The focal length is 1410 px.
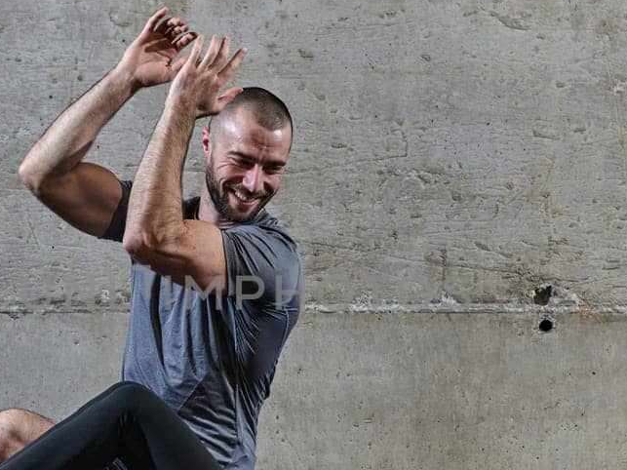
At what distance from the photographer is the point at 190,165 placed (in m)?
4.06

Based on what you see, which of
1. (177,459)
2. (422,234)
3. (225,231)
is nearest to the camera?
(177,459)

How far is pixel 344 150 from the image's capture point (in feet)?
13.5

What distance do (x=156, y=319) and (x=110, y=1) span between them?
1.07 meters

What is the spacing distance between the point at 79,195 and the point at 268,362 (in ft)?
2.17

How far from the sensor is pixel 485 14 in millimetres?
4179

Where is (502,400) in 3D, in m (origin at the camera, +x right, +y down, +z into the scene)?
(0.54, 0.48, 4.08)

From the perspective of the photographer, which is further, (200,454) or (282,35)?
(282,35)

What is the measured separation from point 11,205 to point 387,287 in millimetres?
1119

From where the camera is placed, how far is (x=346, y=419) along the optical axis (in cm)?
404

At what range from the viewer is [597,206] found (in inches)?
163

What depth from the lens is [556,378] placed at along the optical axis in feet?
13.4

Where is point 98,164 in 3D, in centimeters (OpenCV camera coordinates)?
(-62, -20, 404)

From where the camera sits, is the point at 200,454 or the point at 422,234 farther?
the point at 422,234

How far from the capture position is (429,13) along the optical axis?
4.17 metres

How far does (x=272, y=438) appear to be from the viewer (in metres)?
4.03

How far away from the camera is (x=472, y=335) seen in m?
4.09

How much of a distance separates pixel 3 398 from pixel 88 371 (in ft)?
0.84

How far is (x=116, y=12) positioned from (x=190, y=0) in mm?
219

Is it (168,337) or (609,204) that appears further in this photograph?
(609,204)

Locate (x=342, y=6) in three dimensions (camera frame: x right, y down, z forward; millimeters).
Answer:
(84, -666, 4151)

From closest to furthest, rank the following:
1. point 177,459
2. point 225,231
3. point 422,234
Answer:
1. point 177,459
2. point 225,231
3. point 422,234

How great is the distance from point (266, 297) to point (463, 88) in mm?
1022
